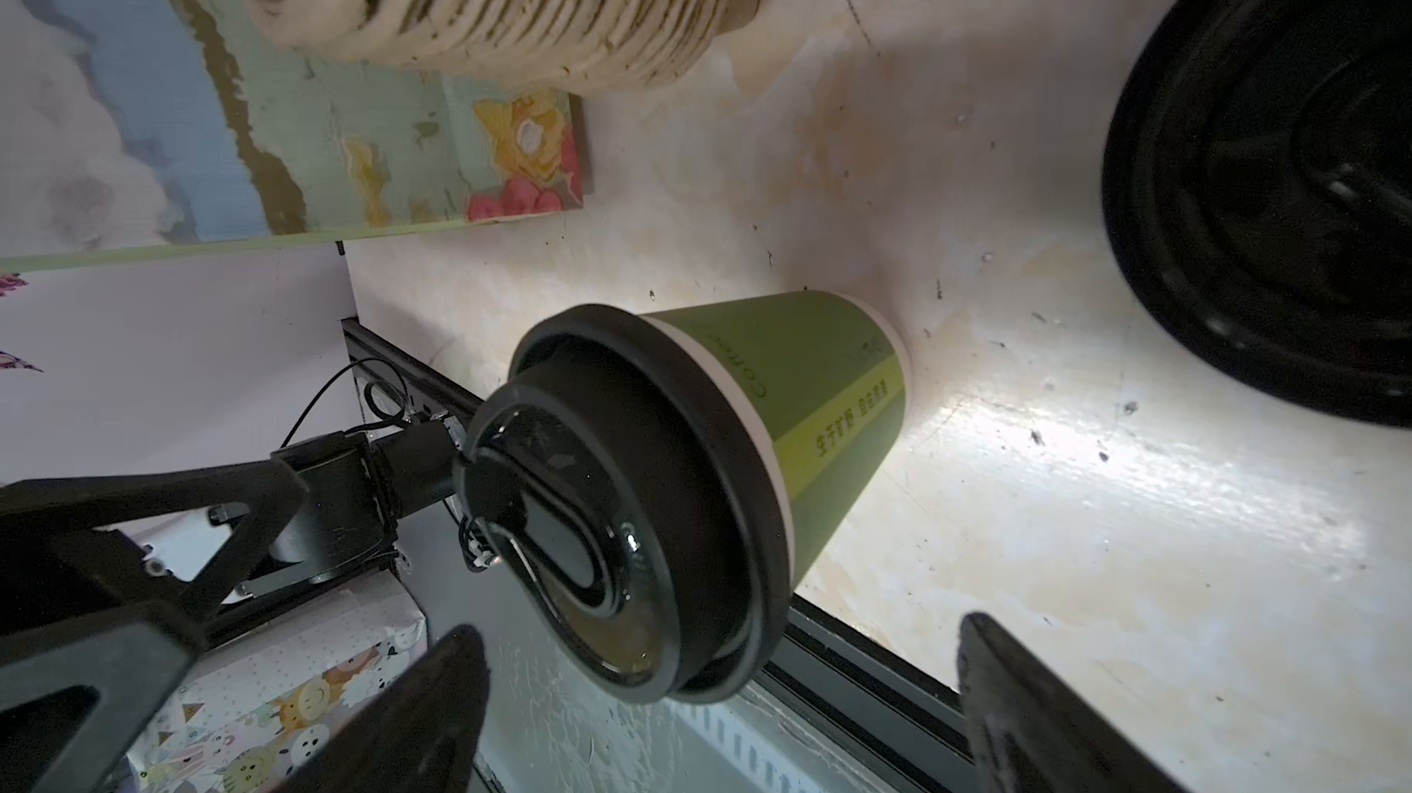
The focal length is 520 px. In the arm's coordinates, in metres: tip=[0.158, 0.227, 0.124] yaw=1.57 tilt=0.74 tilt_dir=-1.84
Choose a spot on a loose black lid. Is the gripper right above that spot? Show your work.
Loose black lid: pixel (1301, 172)
Spot straight below the gripper: (757, 621)
Gap right in the picture ≈ 0.065 m
Gap up in the picture ≈ 0.079 m
Picture right, in the arm's axes = (cos(yaw), sin(yaw)) = (cos(1.57), sin(1.57)) = (0.001, 1.000)
Picture up, in the arm's axes = (-sin(yaw), cos(yaw)) = (-1.000, 0.001)
Move = gap right × picture right + gap up × picture up = 0.065 × (0.001, 1.000) + 0.079 × (-1.000, 0.001) = (-0.079, 0.065) m
New position = tip + move = (0.158, 0.227) + (-0.079, 0.065) = (0.079, 0.292) m
Length of the move = √((-0.079)² + 0.065²) = 0.102 m
Lined up (within 0.02 m)? 0.102 ≥ 0.02, so no
